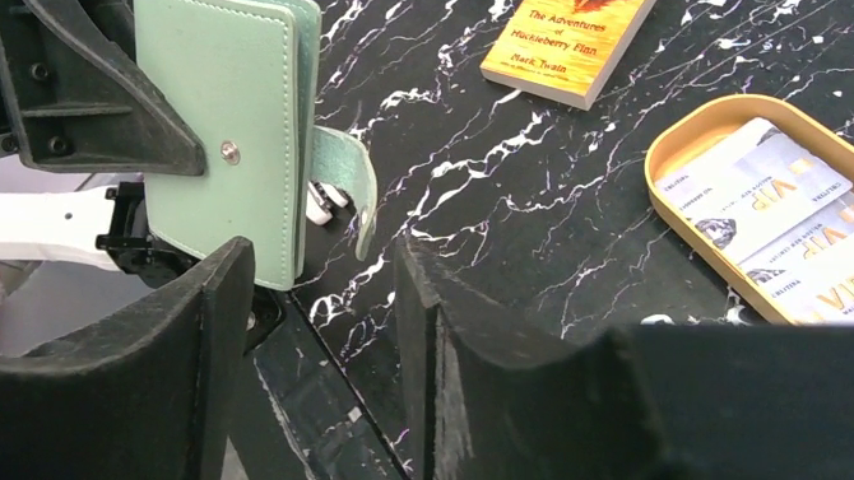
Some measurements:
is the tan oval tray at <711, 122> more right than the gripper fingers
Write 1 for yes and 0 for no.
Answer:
1
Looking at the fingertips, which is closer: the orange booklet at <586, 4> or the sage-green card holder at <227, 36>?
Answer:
The sage-green card holder
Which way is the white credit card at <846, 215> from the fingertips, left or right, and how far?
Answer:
32.0 cm right
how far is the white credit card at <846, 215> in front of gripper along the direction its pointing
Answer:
11.7 cm
